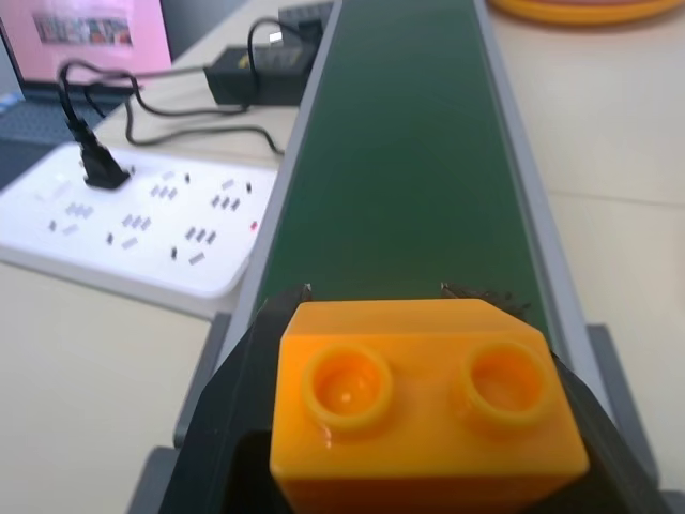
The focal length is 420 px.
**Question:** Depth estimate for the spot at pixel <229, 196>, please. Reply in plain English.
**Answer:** From the viewpoint of this photo, the spot at pixel <229, 196> is 251 mm away.

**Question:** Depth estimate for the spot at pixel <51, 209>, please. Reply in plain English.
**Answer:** From the viewpoint of this photo, the spot at pixel <51, 209> is 264 mm away.

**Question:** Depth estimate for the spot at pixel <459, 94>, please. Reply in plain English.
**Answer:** From the viewpoint of this photo, the spot at pixel <459, 94> is 236 mm away.

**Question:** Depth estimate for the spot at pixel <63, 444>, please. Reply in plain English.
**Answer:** From the viewpoint of this photo, the spot at pixel <63, 444> is 177 mm away.

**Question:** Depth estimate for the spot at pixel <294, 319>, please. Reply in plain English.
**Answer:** From the viewpoint of this photo, the spot at pixel <294, 319> is 69 mm away.

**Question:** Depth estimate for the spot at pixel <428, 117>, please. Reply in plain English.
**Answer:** From the viewpoint of this photo, the spot at pixel <428, 117> is 224 mm away.

